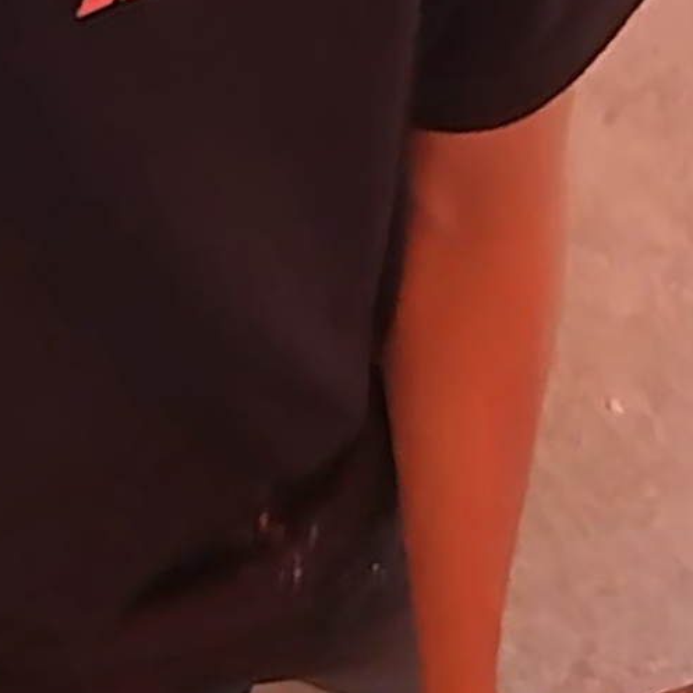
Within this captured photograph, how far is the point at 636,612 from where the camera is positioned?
134.8cm

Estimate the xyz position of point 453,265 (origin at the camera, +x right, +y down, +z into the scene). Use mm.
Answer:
(36, -26, 366)

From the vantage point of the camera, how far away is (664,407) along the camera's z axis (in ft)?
4.815

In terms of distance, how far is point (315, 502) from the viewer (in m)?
0.425

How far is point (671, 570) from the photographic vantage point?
137.6 centimetres

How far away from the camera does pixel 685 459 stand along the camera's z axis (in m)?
1.438

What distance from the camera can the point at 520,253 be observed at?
1.170 ft

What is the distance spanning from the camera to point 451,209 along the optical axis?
35.0 centimetres

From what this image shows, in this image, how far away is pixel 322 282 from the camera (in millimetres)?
302

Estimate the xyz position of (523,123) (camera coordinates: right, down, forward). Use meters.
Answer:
(0.050, -0.062, 0.316)

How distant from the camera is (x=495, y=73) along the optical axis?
1.095ft
